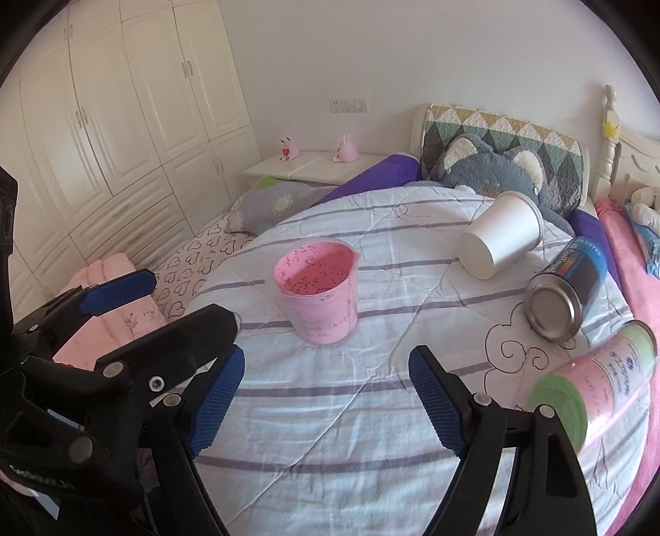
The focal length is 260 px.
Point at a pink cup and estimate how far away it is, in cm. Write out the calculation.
Position in the image: (314, 276)
Edge pixels: (313, 343), (317, 241)
Size in the image = sqrt((317 - 313)**2 + (343 - 241)**2) = 102 px
Actual size ~ 8.2 cm
Depth = focal length * actual size / size in the image = 260 * 8.2 / 102 = 20.9 cm
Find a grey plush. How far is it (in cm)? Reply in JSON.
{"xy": [470, 162], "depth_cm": 68.1}
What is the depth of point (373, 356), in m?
0.19
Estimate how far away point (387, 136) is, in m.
1.14
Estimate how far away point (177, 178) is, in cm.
146.0
